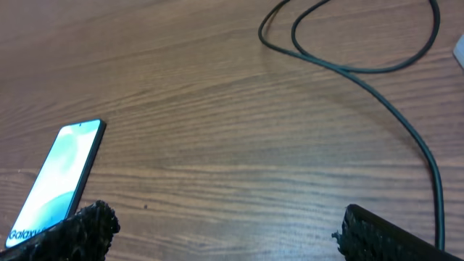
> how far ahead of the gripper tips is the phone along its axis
About 0.134 m
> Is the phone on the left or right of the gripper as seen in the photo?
Left
